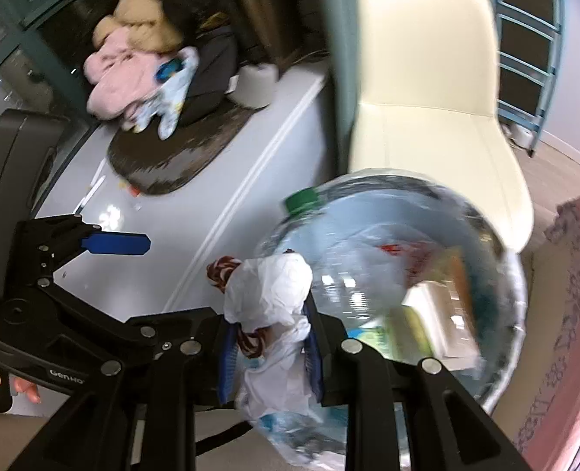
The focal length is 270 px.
Q1. Which of the surface at column 78, row 149 and the surface at column 357, row 27 is the camera farther from?
A1. The surface at column 78, row 149

Q2. Between the surface at column 357, row 27 and the surface at column 177, row 298, what's the distance? No need to be exact.
A2. 24 in

Q3. depth of the surface at column 363, row 348
No need to be exact.
A3. 3 in

Q4. What's the distance to the surface at column 98, row 61 from the camera position? No need to be exact.
A4. 16 in

Q5. What depth does the camera see the surface at column 275, row 273 at? No need to be exact.
A5. 4 in

Q6. Find the depth of the surface at column 355, row 82. No need to be exact.
A6. 20 in

